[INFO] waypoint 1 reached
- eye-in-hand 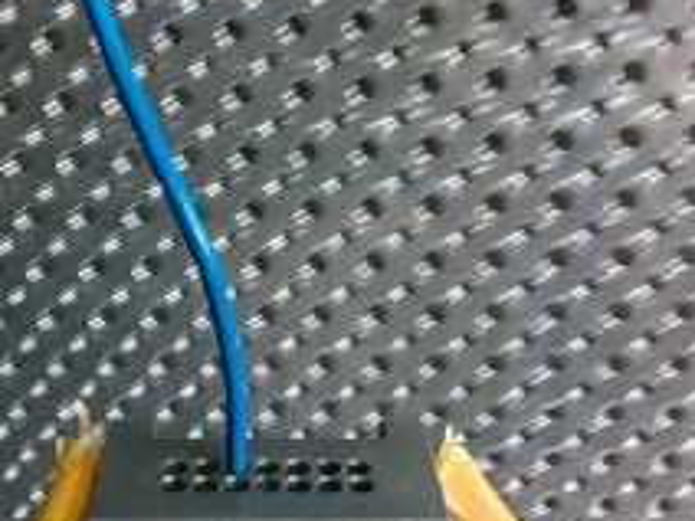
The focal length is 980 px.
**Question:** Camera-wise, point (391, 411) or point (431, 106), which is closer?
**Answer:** point (431, 106)

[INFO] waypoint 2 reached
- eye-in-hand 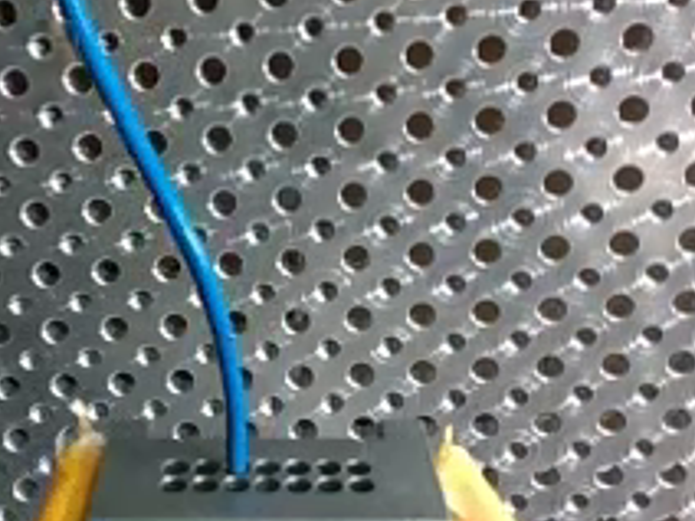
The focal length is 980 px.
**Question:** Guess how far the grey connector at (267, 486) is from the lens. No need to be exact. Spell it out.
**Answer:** five inches

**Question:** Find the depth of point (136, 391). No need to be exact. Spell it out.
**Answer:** thirteen inches

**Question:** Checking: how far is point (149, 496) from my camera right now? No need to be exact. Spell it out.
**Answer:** four inches

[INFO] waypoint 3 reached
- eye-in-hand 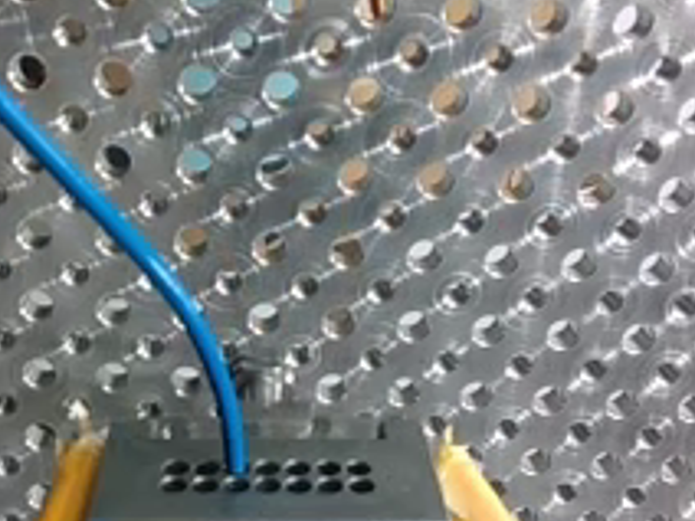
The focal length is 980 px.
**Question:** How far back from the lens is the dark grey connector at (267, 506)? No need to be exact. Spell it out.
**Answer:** four inches

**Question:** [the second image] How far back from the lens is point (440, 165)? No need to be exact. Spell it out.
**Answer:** twelve inches

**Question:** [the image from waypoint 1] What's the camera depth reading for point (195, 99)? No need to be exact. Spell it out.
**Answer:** thirteen inches

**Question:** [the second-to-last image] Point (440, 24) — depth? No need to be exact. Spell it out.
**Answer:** eleven inches

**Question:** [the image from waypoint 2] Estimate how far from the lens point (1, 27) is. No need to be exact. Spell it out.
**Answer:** eleven inches

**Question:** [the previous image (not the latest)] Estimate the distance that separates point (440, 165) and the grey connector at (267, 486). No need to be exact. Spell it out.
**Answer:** eight inches

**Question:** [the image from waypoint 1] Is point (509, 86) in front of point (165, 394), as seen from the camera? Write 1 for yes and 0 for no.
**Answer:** 1

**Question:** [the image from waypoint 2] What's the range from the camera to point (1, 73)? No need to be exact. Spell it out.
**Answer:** twelve inches

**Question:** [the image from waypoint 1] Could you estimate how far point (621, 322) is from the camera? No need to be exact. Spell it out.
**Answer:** fourteen inches

